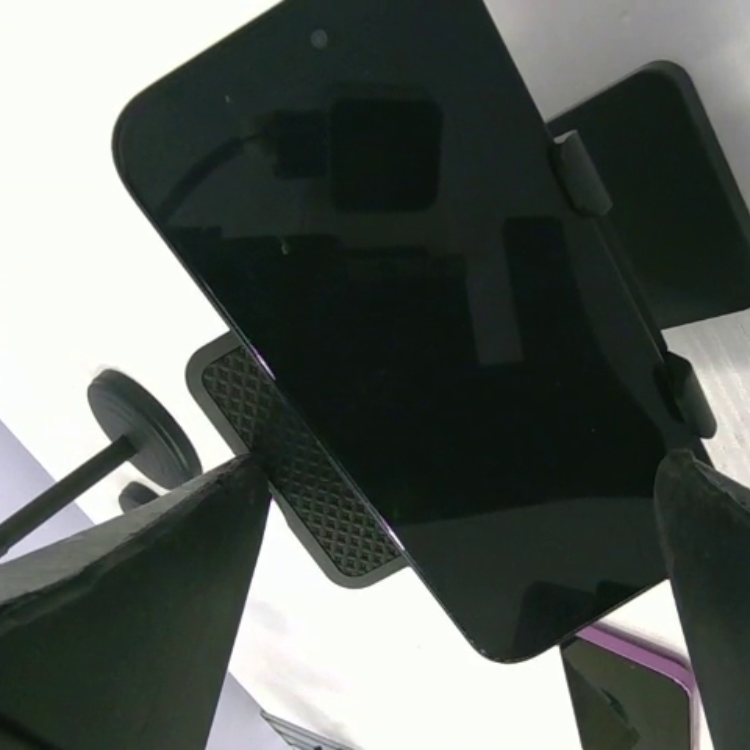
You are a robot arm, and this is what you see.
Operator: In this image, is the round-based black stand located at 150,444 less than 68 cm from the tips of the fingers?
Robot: Yes.
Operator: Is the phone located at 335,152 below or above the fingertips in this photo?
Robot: The phone located at 335,152 appears above the fingertips in the photo.
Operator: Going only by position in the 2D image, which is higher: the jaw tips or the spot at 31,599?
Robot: The jaw tips are higher in the 2D image.
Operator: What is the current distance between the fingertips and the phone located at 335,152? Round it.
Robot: It's 7 cm.
